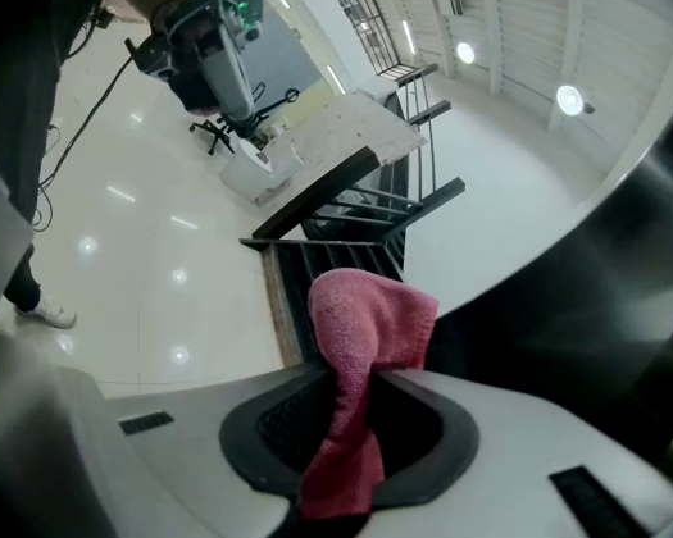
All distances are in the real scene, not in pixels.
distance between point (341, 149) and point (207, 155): 149.1 cm
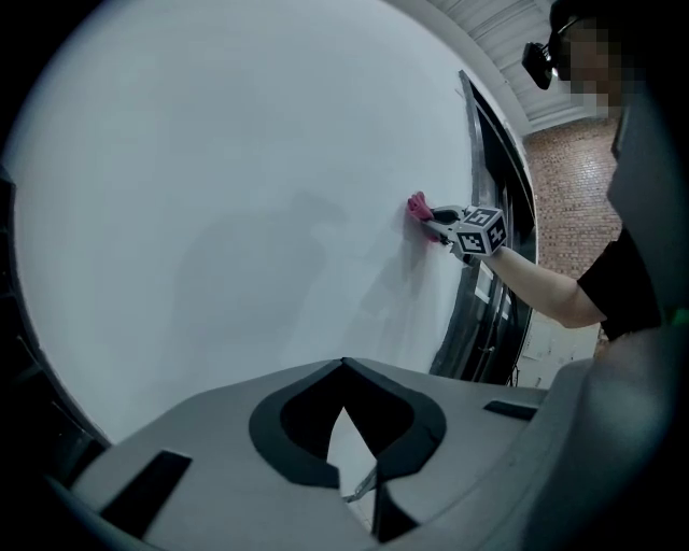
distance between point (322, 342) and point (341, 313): 7.3 cm
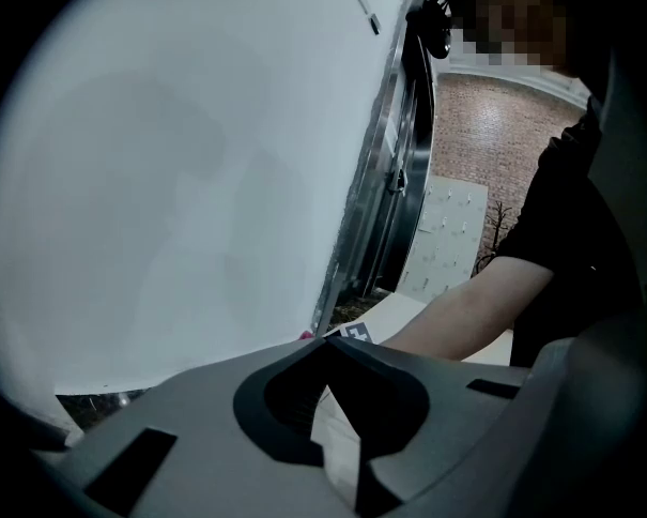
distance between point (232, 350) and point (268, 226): 26.0 cm
